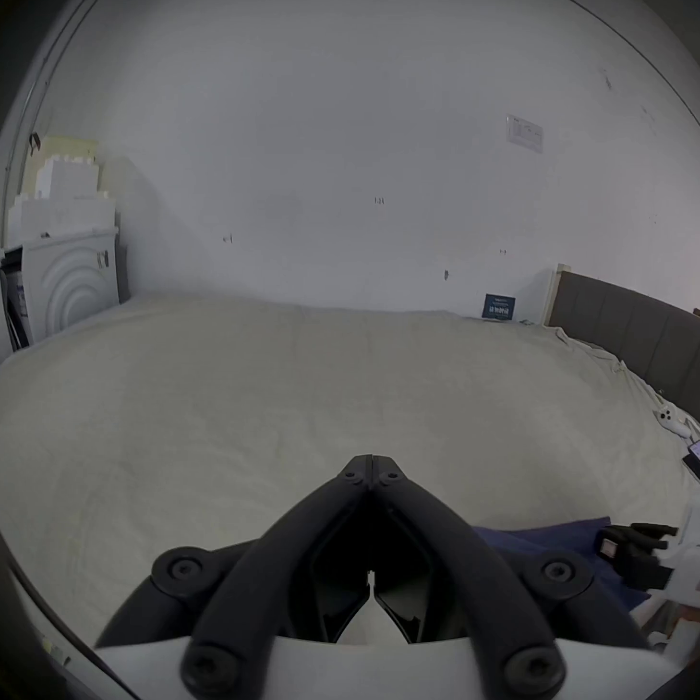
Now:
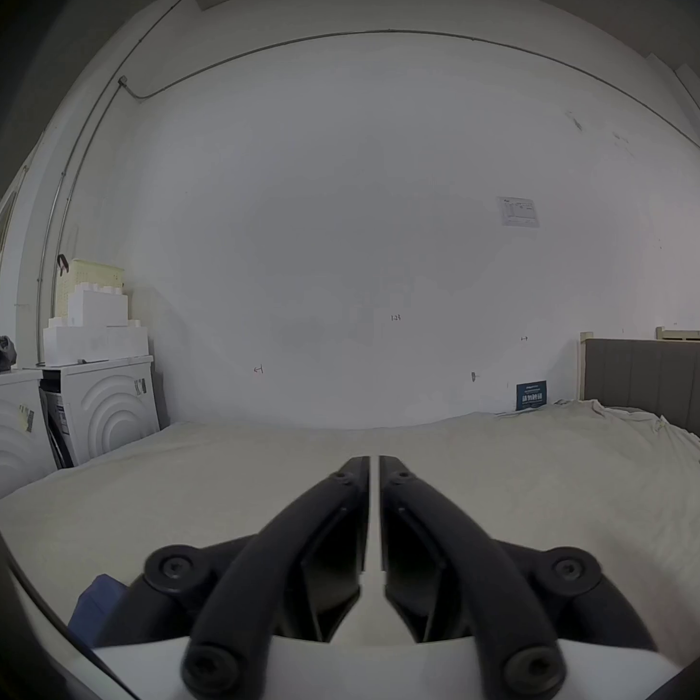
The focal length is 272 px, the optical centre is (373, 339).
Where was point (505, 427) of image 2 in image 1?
[472, 332]
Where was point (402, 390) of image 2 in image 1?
[373, 274]
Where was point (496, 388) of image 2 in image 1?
[465, 292]
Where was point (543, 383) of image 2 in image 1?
[512, 300]
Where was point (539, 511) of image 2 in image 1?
[501, 402]
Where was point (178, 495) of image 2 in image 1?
[134, 357]
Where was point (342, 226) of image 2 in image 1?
[340, 102]
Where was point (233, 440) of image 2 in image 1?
[194, 308]
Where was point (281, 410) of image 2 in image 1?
[246, 282]
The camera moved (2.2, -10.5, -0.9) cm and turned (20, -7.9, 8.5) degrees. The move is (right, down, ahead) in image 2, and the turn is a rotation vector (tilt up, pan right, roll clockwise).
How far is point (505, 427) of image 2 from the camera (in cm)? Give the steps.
Match in image 1: (472, 332)
Lens distortion: too large to triangulate
Depth by eye ≈ 93.3 cm
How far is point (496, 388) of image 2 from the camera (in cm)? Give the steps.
Match in image 1: (465, 292)
Lens distortion: too large to triangulate
Depth by eye ≈ 116.8 cm
